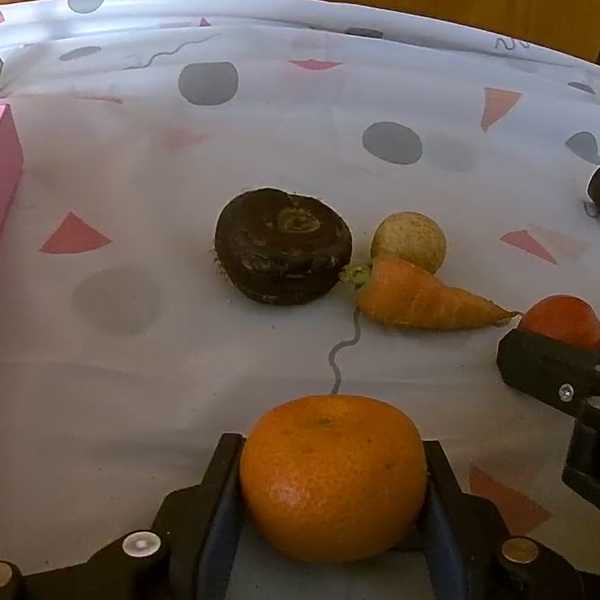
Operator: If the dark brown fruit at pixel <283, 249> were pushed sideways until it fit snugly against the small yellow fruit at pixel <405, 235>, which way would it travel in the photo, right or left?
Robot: right
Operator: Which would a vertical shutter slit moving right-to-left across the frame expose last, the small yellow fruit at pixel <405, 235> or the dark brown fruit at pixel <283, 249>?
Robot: the dark brown fruit
